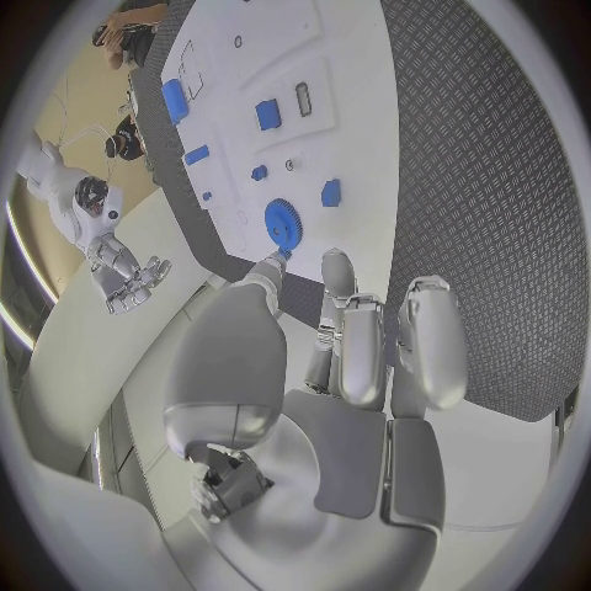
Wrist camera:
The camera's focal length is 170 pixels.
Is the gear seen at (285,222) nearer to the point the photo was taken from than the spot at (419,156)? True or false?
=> false
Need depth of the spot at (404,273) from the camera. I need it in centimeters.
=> 16.4 cm
